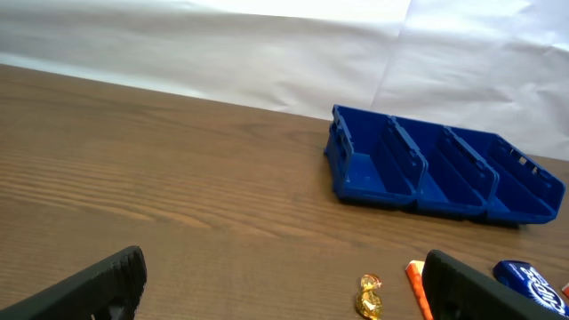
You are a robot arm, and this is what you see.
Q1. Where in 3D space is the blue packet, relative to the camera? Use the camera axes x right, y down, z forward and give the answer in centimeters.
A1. (25.4, 12.1, 30.3)

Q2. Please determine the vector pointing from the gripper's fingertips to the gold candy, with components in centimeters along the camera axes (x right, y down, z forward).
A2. (8.2, 9.2, 16.5)

